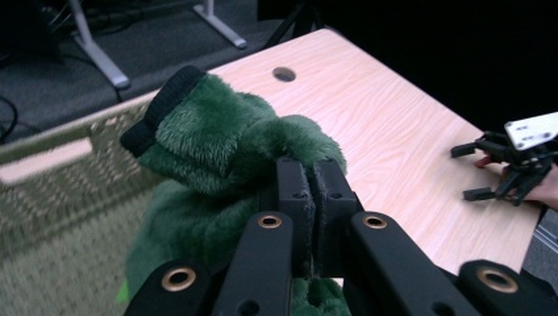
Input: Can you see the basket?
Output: Yes
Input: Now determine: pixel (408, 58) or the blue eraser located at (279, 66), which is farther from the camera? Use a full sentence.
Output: I can't spot any blue eraser.
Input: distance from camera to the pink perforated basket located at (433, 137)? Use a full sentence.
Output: This photo doesn't show any pink perforated basket.
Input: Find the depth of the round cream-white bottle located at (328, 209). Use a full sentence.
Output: There isn't a round cream-white bottle in this view.
